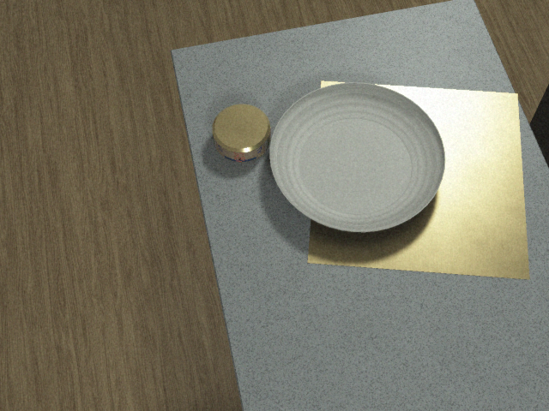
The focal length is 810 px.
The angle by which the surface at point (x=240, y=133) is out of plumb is 90°.
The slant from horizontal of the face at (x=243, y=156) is 89°.
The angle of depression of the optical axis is 62°.
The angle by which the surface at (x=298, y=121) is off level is 33°.
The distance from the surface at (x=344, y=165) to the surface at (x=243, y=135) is 6 inches.
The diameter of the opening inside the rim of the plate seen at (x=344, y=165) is 10 inches.
